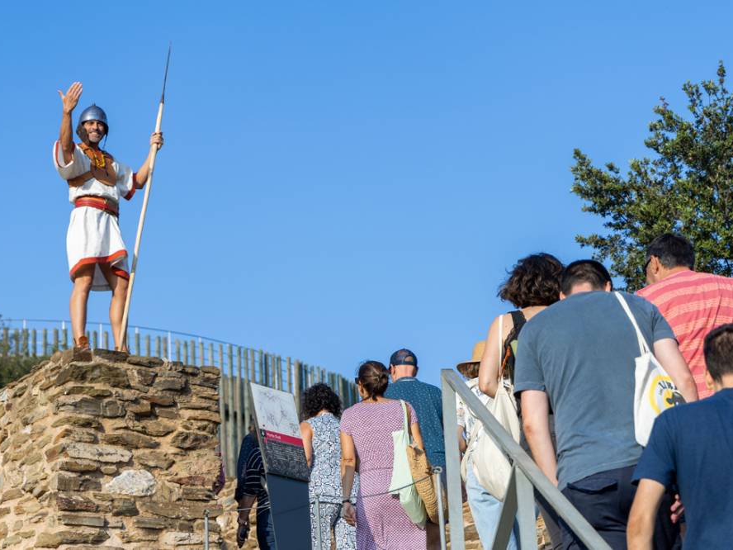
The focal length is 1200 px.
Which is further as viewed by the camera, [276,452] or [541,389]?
[276,452]

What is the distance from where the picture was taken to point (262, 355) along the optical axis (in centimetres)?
1956

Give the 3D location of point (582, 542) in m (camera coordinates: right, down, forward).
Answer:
(0.60, 0.75, 3.38)

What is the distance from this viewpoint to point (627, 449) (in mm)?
3864

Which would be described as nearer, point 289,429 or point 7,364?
point 289,429

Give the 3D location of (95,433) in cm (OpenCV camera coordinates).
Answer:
(-194, 113, 862)

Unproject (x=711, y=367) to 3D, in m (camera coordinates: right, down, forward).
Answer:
(1.07, 0.29, 3.72)

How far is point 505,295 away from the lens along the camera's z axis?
523 cm

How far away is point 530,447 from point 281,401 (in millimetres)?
3997

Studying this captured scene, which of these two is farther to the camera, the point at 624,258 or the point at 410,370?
the point at 624,258

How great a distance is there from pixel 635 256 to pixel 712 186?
147 centimetres

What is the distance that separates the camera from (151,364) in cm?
915

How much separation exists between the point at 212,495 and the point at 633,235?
8.52 m

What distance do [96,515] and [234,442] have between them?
9.24 metres

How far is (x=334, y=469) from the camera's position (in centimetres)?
781

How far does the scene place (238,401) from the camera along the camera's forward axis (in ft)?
58.8

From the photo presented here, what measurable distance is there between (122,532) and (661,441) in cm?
571

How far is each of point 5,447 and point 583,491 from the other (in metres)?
6.50

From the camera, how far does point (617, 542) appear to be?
3.81 m

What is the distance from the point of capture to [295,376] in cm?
2015

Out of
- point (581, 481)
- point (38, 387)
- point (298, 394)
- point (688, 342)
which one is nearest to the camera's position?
point (581, 481)

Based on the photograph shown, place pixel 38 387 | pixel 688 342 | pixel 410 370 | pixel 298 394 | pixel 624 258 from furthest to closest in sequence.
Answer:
pixel 298 394
pixel 624 258
pixel 38 387
pixel 410 370
pixel 688 342

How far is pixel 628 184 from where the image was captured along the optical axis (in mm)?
15971
